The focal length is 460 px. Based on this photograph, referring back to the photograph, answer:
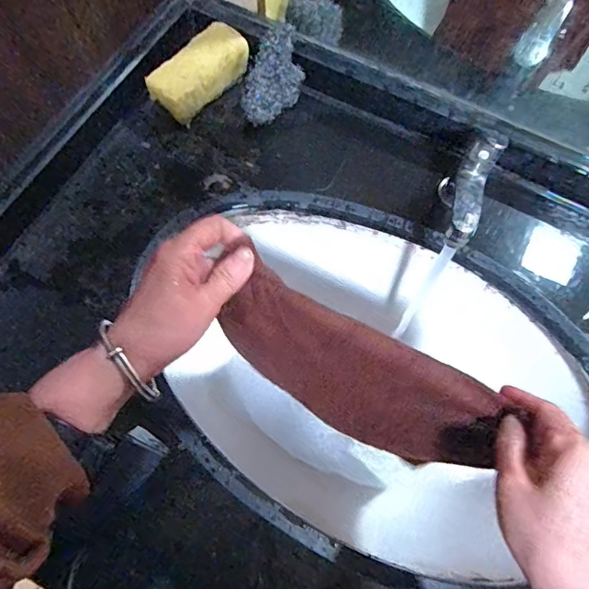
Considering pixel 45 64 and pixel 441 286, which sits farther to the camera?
pixel 441 286

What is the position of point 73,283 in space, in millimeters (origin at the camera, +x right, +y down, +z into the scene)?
(-241, -12, 503)

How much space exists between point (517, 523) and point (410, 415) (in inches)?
4.40

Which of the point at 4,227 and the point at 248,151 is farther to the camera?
the point at 248,151

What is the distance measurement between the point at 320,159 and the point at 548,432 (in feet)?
1.191

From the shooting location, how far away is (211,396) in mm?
542

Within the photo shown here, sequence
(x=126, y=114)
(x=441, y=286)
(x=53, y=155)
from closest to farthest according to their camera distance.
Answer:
(x=53, y=155) → (x=126, y=114) → (x=441, y=286)

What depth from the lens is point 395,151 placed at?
521 millimetres

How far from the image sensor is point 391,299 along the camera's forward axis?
0.587 metres

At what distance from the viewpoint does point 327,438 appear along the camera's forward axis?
573 mm

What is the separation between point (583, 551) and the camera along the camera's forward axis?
0.824 feet

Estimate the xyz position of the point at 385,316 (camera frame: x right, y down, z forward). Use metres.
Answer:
(0.116, 0.028, 0.586)

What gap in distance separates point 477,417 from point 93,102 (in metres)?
0.479

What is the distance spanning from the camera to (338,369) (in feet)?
1.238

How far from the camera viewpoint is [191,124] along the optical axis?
537 mm

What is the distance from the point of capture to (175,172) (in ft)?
1.717

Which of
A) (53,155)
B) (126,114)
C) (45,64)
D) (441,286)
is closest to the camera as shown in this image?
(45,64)

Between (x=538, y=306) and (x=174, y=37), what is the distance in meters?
0.505

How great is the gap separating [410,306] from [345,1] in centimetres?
41.1

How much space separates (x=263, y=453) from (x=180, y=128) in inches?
15.34

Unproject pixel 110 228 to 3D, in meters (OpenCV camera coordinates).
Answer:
(-0.203, -0.073, 0.512)

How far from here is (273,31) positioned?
19.88 inches

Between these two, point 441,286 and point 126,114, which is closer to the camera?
point 126,114
